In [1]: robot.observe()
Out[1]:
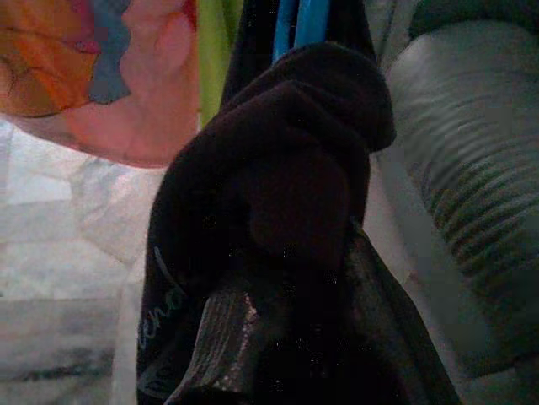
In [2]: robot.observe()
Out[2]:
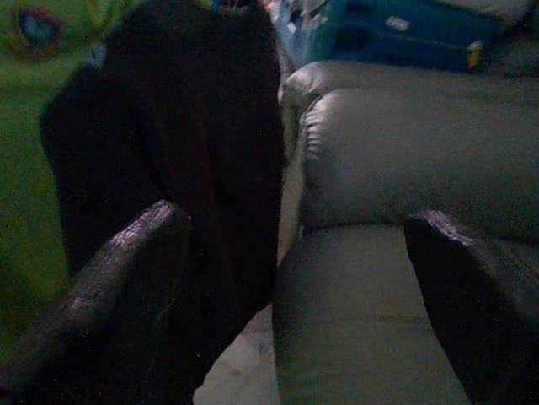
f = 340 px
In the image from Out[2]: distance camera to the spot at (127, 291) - 64 millimeters
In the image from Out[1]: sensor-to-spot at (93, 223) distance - 833 millimeters
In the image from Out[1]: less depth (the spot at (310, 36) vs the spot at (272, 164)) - the spot at (272, 164)
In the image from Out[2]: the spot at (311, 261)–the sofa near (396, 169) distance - 170 millimeters
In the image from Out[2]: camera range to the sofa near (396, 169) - 460 millimeters
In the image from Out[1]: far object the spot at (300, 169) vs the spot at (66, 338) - the spot at (66, 338)
